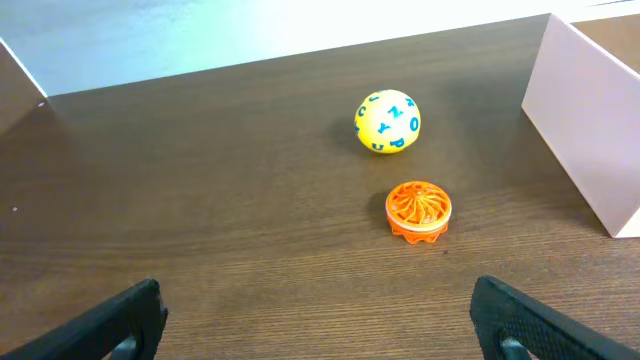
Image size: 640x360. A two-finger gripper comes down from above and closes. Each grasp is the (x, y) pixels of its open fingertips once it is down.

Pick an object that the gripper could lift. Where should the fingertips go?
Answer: [[374, 213], [462, 222]]

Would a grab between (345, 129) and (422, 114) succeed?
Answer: Yes

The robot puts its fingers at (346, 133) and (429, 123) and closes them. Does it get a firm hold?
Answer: Yes

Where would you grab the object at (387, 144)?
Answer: [[347, 136], [428, 120]]

